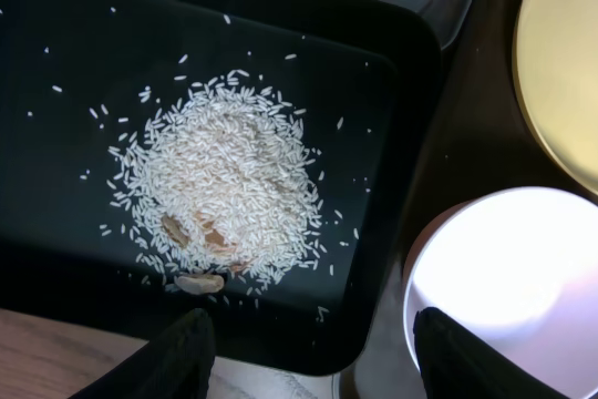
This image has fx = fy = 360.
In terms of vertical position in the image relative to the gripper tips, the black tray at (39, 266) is further up.
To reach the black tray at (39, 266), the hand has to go left.
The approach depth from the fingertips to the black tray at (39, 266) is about 10 cm.
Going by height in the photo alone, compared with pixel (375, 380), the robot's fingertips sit higher.
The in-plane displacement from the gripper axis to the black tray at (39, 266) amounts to 16 cm left and 6 cm down.
